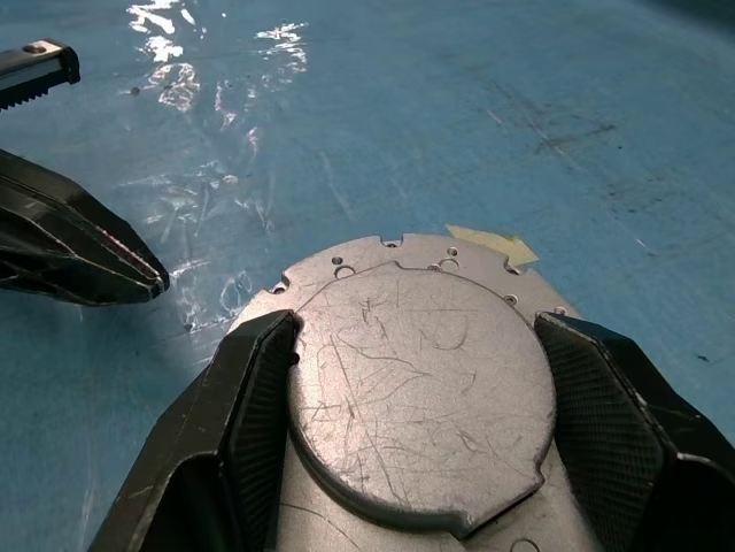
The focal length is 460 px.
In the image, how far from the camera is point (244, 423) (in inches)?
2.65

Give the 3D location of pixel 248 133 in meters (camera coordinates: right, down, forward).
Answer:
(-0.058, -0.074, 0.229)

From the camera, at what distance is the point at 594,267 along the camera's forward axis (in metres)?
0.172

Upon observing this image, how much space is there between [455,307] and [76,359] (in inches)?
4.94

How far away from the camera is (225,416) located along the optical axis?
6.5 cm

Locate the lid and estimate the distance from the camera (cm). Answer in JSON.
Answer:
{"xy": [418, 378], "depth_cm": 8.8}

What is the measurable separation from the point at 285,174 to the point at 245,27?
0.592 ft

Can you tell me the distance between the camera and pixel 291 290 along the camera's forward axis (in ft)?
0.365

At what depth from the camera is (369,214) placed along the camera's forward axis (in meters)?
0.189

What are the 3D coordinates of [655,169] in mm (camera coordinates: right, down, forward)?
(140, -53, 213)

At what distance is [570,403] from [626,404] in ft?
0.054

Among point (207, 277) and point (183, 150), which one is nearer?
point (207, 277)

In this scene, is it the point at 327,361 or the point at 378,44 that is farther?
the point at 378,44

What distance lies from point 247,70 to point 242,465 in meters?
0.266

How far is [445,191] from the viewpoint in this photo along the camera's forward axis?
7.89 inches

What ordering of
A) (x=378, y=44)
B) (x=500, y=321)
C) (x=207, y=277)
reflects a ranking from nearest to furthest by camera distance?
(x=500, y=321) → (x=207, y=277) → (x=378, y=44)

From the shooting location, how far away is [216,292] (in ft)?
0.533

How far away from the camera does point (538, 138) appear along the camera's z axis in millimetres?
230
